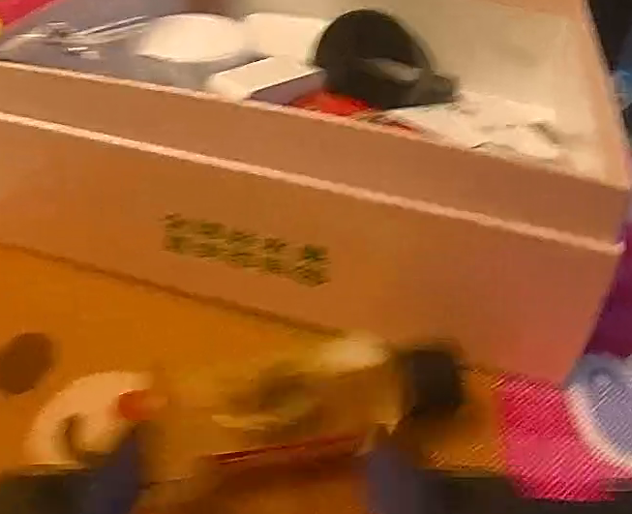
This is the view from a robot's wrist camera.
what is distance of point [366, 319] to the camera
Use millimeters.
Roughly 206 mm from the viewpoint.

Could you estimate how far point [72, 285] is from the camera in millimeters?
Maybe 220 mm.

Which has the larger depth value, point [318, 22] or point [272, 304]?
Point [318, 22], it's more distant.

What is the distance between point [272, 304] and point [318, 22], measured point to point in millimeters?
Approximately 194 mm.

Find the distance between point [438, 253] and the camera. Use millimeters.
187 mm.

